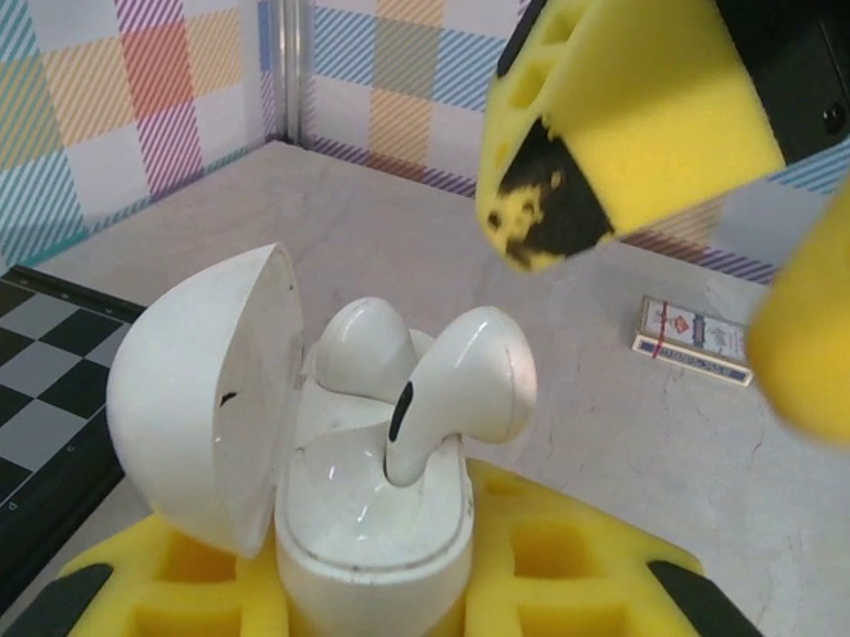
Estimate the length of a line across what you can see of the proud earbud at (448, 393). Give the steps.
Physical span ≈ 1.6 cm
Edge pixels: (393, 418), (532, 357)
Span in pixels = √((532 - 393)² + (418 - 357)²) = 152 px
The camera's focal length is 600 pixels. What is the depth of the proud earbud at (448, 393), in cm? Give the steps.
Depth = focal length × physical span / span in pixels = 600 × 1.6 / 152 = 6.3 cm
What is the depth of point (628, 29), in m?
0.096
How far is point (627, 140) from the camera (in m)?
0.102
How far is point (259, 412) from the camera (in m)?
0.063
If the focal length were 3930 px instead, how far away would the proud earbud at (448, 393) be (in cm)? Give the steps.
Depth = focal length × physical span / span in pixels = 3930 × 1.6 / 152 = 41.4 cm
